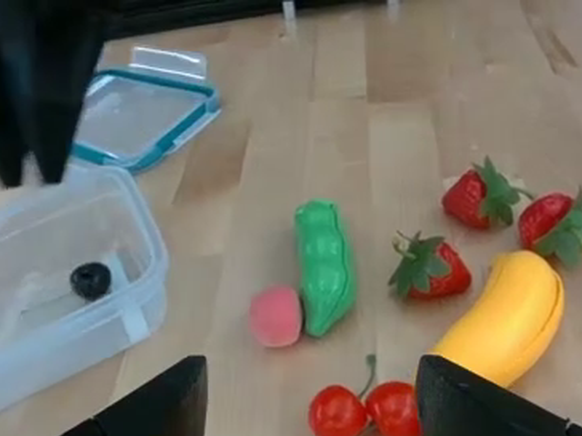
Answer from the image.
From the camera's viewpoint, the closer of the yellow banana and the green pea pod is the yellow banana.
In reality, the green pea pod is 28 millimeters wide.
